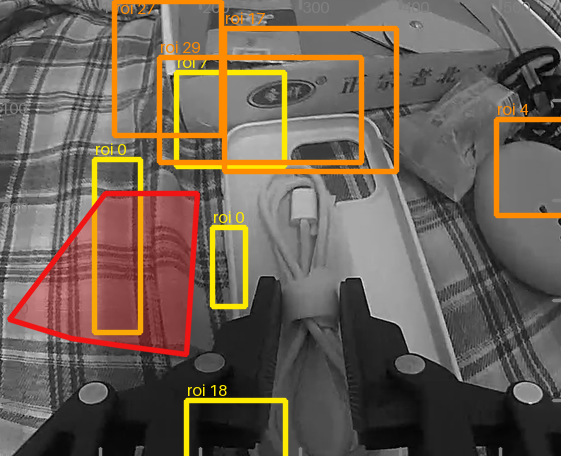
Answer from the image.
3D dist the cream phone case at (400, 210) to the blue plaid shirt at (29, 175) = 7.3 inches
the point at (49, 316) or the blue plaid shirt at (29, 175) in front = The point at (49, 316)
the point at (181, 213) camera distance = 5.8 inches
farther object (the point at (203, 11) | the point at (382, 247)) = The point at (203, 11)
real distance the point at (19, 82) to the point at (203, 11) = 5.3 inches
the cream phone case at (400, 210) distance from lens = 6.0 inches
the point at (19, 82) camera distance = 7.6 inches
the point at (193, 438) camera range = 2.3 inches
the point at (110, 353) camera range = 5.0 inches
